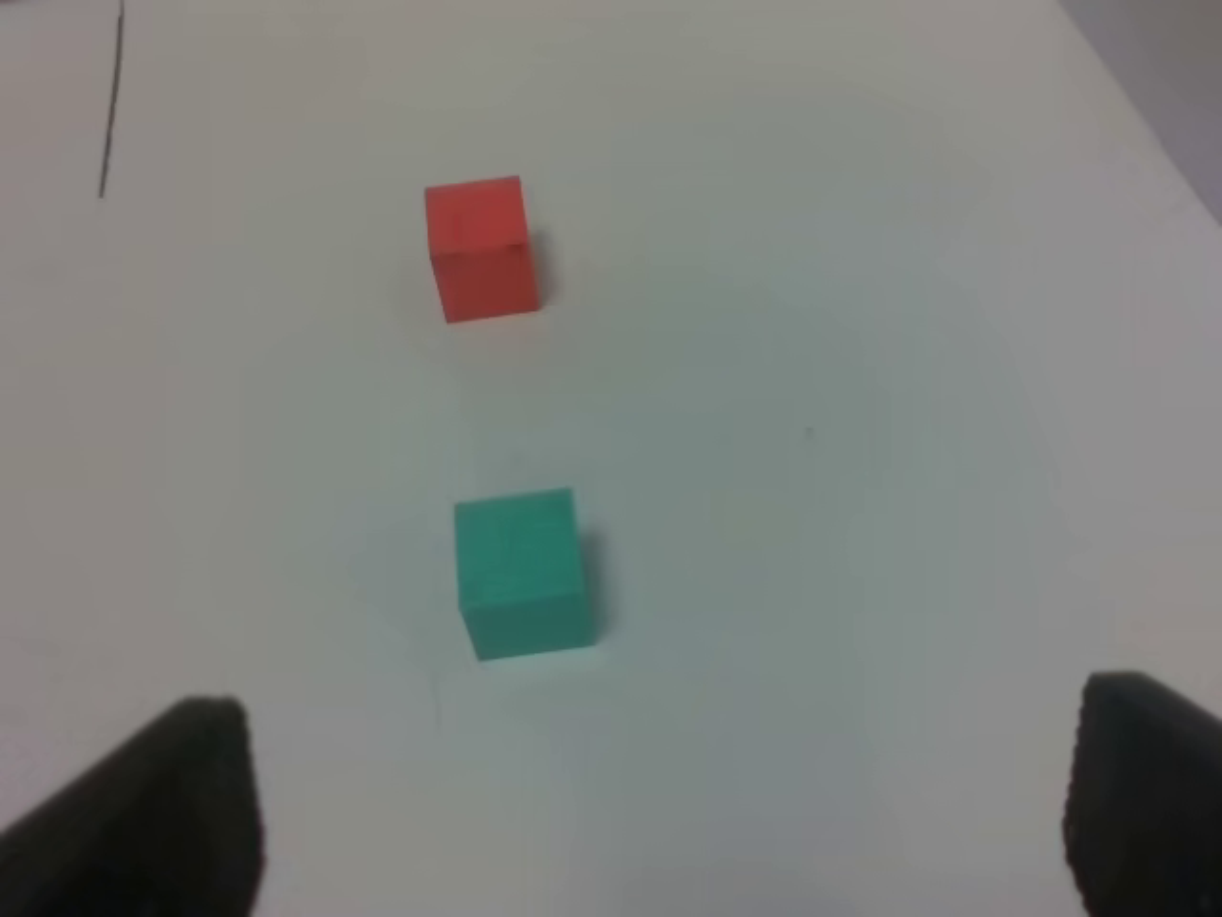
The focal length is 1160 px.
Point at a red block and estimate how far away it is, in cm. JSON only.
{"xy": [478, 218], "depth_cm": 45.1}
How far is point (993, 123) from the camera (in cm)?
56.2
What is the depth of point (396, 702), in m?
0.382
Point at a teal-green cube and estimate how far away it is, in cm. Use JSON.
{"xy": [524, 597], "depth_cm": 34.8}
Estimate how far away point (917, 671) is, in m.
0.386
